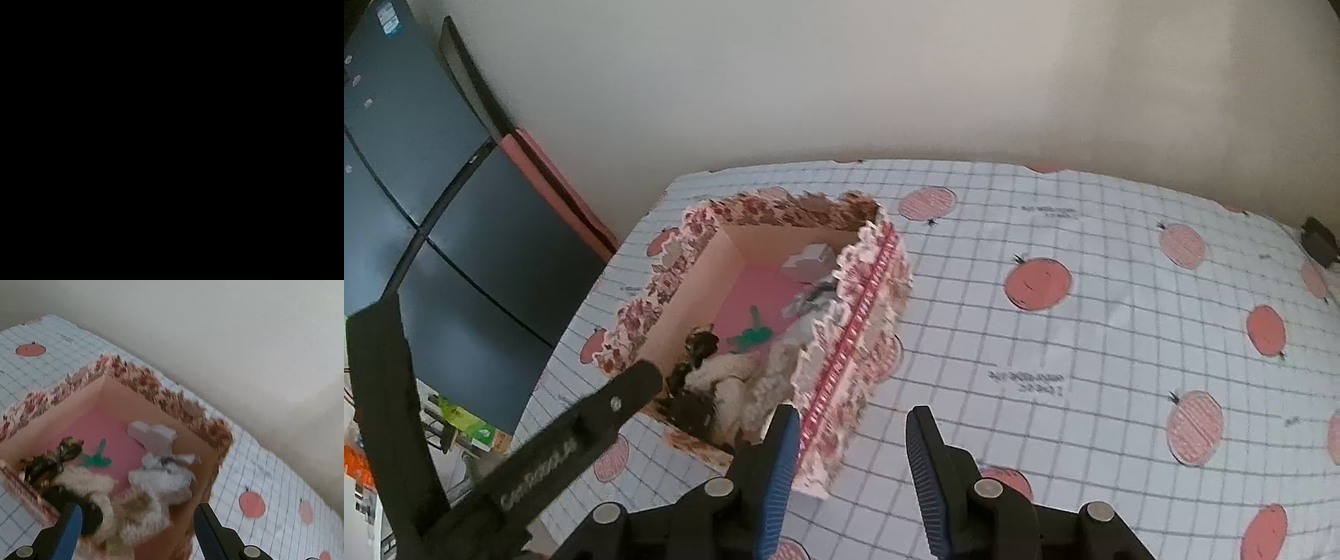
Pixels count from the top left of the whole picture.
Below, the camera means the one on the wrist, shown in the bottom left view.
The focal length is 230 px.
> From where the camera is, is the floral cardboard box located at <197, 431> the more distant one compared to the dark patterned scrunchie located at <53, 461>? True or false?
true
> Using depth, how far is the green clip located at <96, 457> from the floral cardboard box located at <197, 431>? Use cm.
They're about 15.6 cm apart.
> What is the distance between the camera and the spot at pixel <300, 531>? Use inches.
16.4 in, roughly.
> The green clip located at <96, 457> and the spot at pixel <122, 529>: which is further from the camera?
The green clip located at <96, 457> is deeper.
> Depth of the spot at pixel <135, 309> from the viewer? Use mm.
About 553 mm.
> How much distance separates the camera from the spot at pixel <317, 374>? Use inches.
It's about 19.1 in away.
